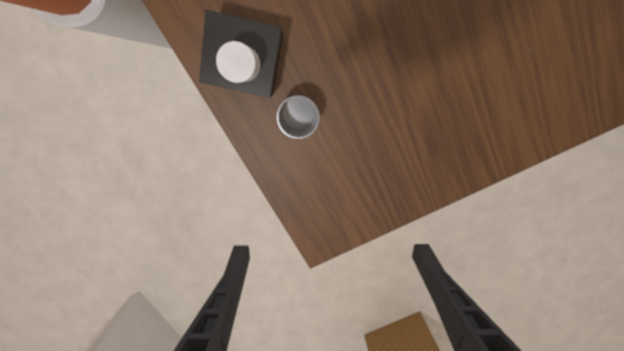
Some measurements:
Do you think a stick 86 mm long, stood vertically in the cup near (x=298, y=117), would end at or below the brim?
No.
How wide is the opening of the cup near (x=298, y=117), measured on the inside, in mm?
44 mm.
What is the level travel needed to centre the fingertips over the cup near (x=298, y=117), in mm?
26 mm.
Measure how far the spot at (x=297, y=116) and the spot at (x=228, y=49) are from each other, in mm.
122 mm.
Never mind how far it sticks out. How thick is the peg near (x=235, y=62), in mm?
34 mm.
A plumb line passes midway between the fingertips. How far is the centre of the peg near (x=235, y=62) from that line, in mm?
103 mm.
